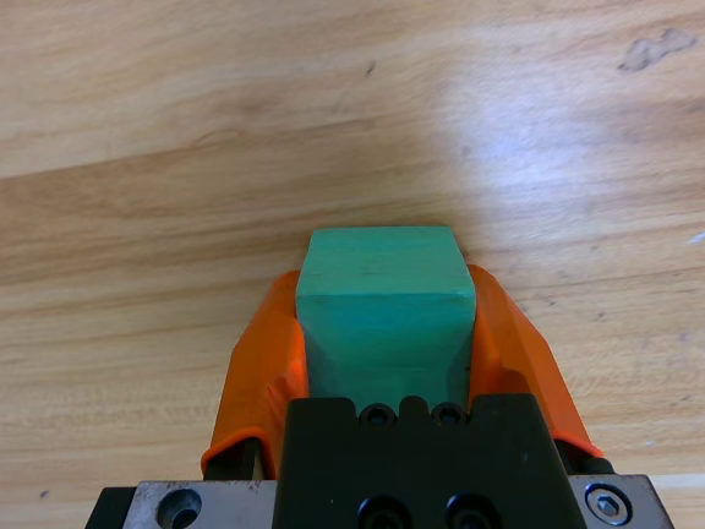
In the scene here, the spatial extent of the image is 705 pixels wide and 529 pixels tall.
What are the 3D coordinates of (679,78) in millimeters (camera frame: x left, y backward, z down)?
(-83, -120, -47)

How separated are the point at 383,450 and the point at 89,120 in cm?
12.5

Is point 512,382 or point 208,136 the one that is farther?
point 208,136

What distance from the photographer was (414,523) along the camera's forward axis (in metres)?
0.062

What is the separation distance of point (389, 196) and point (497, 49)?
47mm

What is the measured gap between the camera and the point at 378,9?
11.9 centimetres

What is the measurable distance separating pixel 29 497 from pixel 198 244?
15.6 centimetres

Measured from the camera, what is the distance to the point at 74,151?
142 mm

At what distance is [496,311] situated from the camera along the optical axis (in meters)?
0.113

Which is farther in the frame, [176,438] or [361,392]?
[176,438]

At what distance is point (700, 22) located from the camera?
0.376 feet

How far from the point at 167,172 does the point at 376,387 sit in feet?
0.286

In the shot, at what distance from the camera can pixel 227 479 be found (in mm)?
83

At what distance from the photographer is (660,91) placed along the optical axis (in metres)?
0.122

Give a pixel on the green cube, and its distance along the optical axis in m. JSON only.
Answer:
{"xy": [386, 298], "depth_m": 0.107}

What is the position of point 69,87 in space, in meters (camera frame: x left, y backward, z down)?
(0.080, -0.134, -0.050)

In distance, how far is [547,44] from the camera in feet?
0.392

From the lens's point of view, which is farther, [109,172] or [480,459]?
[109,172]
